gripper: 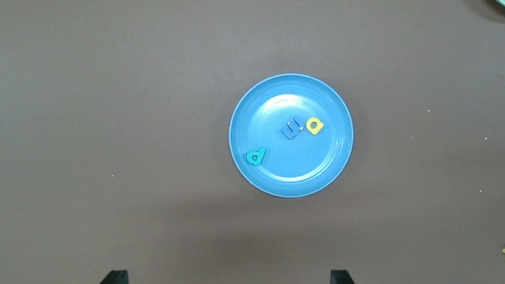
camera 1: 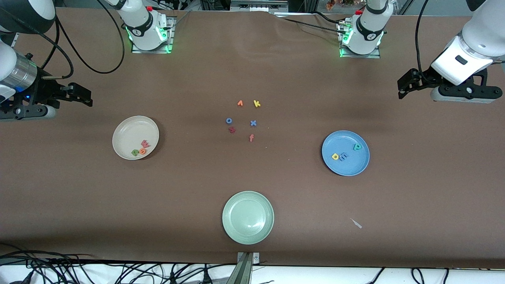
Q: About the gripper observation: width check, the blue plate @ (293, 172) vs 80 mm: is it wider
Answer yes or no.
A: Yes
